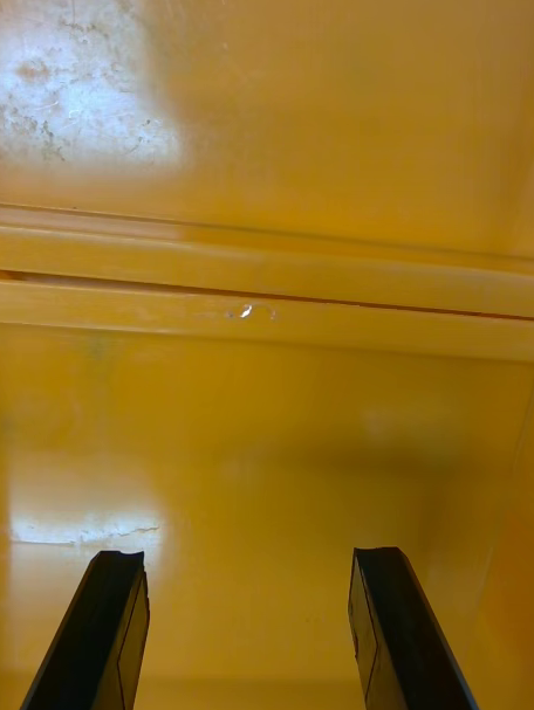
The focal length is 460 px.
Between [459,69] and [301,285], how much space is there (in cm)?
13.1

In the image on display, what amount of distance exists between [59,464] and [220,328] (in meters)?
0.140

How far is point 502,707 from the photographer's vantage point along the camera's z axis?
0.902 feet

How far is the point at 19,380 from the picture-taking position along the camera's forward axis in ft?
0.733

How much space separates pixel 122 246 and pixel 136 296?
0.66 inches

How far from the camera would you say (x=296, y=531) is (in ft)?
0.845

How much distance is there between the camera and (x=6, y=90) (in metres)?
0.189

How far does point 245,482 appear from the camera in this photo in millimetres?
247

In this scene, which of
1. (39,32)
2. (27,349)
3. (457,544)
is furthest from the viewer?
(457,544)

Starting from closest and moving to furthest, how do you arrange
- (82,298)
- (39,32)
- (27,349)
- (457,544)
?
(82,298) < (39,32) < (27,349) < (457,544)

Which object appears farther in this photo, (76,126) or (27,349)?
(27,349)

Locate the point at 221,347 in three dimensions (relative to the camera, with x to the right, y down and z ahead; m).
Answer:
(-0.022, -0.004, 0.226)

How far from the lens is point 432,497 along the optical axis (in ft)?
0.842

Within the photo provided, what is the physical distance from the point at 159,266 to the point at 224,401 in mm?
100

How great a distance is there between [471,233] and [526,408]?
9.9 centimetres

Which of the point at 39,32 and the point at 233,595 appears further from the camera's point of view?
the point at 233,595

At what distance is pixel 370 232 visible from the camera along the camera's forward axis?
215 mm

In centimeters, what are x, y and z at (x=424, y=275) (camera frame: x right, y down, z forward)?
(5.3, -2.7, 15.6)

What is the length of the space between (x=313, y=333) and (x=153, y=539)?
0.164 m

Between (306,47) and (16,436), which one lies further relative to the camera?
(16,436)

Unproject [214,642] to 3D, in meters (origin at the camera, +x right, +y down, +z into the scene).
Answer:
(-0.031, 0.173, 0.276)

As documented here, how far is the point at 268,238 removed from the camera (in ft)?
0.694

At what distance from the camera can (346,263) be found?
0.504 ft
